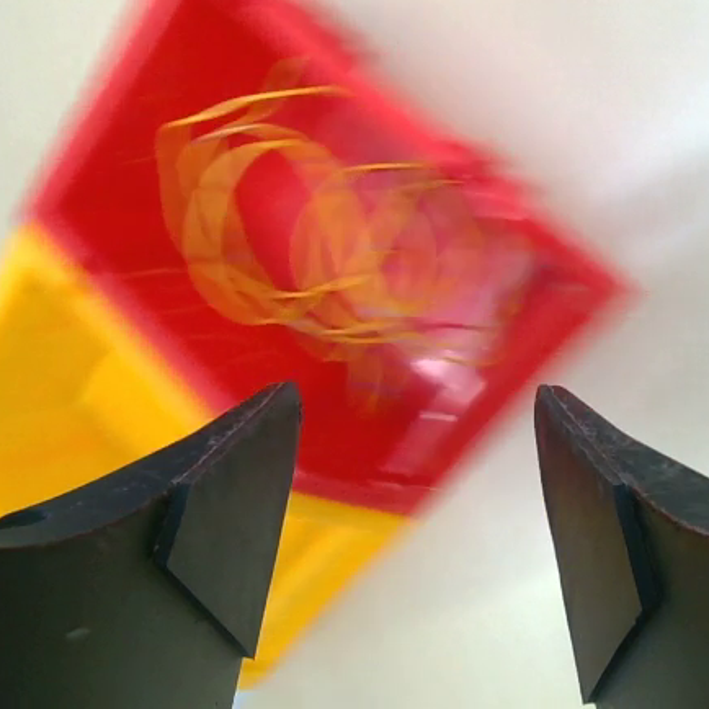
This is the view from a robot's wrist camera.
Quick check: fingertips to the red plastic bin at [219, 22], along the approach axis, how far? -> Approx. 0.134 m
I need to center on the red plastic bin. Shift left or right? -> Left
